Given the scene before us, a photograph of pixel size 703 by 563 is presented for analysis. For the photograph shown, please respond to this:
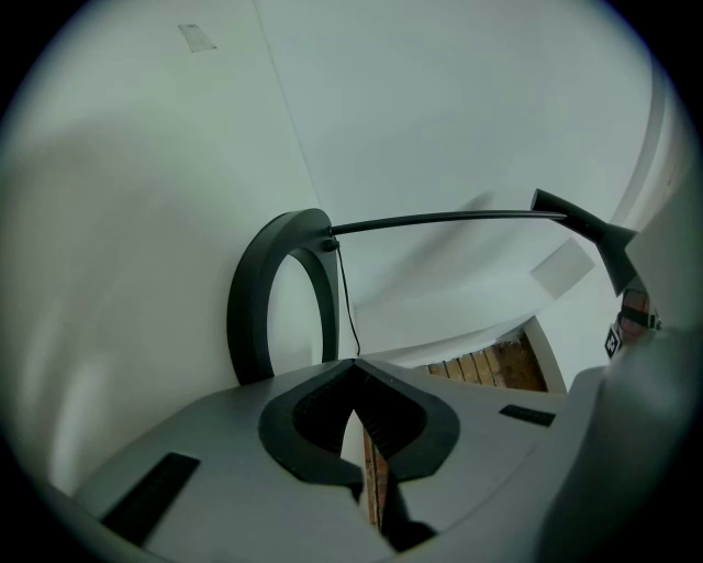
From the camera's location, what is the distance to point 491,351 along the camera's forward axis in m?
0.469

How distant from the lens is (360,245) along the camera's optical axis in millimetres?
319

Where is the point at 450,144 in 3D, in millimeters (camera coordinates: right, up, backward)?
(148, 200, -181)

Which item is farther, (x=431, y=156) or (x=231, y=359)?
(x=431, y=156)

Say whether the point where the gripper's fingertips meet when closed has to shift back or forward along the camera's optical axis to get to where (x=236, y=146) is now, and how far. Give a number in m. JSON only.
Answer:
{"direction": "back", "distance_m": 0.038}

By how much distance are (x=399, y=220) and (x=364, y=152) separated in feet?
0.418

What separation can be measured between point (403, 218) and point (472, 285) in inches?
17.50

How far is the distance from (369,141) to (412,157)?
67 mm

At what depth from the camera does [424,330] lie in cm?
39.8

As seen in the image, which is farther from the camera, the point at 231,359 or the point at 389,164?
the point at 389,164

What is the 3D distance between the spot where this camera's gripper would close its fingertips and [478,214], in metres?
0.192

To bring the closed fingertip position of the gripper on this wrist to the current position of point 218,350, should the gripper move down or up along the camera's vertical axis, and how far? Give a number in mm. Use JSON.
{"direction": "up", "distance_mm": 24}

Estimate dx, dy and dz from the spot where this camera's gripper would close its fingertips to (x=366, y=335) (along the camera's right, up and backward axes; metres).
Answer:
(0.033, -0.093, -0.306)

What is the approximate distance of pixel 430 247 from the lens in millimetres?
332

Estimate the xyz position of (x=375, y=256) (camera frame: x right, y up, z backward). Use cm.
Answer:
(5.2, 4.9, -34.3)

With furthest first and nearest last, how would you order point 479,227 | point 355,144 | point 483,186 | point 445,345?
point 445,345, point 479,227, point 483,186, point 355,144

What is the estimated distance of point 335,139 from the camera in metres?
0.181

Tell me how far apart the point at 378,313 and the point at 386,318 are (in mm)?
25

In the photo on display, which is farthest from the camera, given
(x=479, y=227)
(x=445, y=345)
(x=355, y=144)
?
(x=445, y=345)

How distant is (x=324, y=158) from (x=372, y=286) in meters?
0.299

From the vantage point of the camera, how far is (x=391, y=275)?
0.389 meters

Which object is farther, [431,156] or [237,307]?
[431,156]

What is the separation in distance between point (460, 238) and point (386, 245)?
0.169m

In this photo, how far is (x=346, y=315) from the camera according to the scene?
32.8 cm

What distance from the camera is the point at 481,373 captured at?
0.434m

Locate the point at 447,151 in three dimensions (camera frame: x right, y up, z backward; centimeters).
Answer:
(14.5, 19.3, -19.0)

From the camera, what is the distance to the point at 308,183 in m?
0.207
